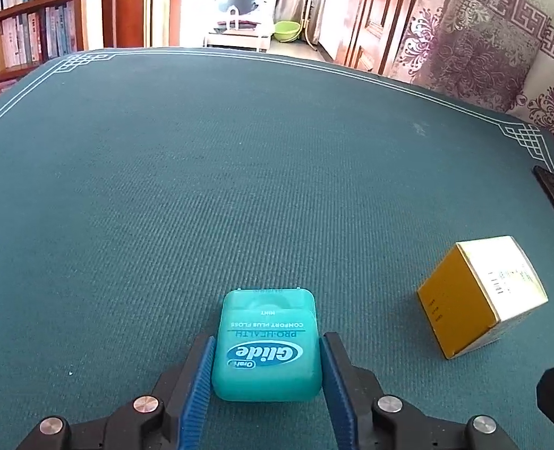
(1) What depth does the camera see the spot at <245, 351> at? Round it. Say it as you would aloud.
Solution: four inches
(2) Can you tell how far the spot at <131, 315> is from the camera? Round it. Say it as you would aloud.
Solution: five inches
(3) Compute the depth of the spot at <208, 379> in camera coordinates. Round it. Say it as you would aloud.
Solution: four inches
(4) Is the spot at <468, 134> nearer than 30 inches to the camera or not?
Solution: yes
